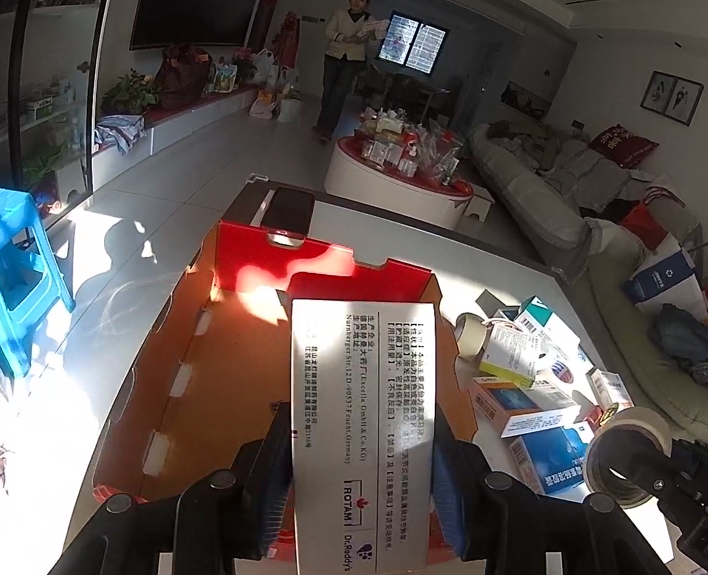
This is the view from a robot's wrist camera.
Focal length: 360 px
| point (479, 221) distance from lens | 236.9 centimeters |
| closer: point (560, 350) or point (176, 267) | Point (560, 350) |
| real distance point (560, 350) to point (182, 422) | 52.1 centimeters |
| farther from viewpoint point (137, 243) vs point (569, 47) | Point (569, 47) |
